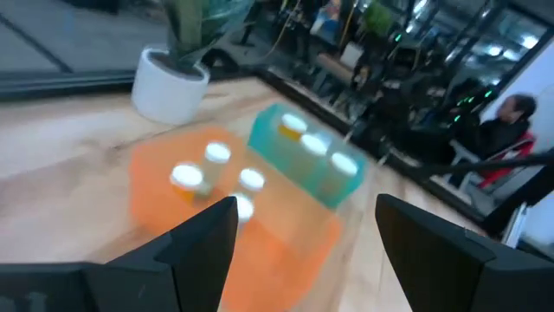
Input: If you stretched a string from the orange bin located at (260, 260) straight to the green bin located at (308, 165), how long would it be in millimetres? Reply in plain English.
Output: The direct distance between the orange bin located at (260, 260) and the green bin located at (308, 165) works out to 167 millimetres.
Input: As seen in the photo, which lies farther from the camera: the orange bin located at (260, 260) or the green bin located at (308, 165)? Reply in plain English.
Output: In this photo, of the orange bin located at (260, 260) and the green bin located at (308, 165), the more distant one is the green bin.
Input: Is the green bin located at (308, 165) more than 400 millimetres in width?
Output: no
